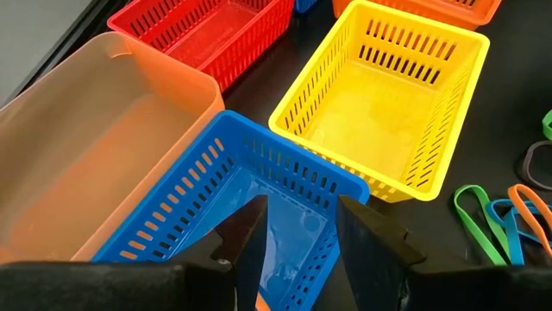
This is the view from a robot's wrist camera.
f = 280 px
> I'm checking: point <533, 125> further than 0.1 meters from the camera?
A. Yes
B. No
A
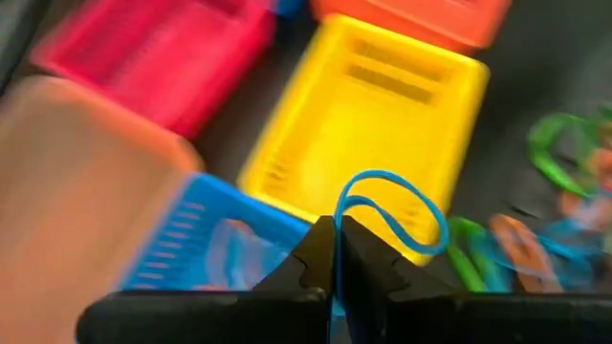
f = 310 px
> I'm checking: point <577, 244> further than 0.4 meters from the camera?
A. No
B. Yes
A
